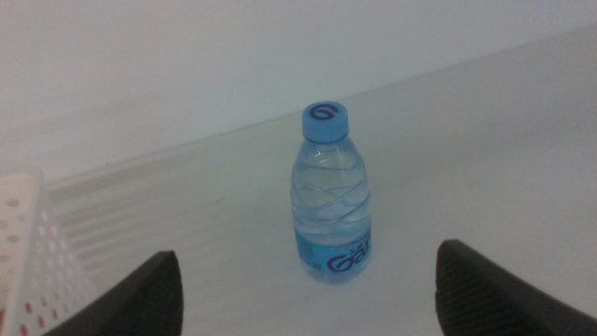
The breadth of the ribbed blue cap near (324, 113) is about three centimetres.
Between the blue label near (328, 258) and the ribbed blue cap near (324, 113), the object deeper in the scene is the blue label.
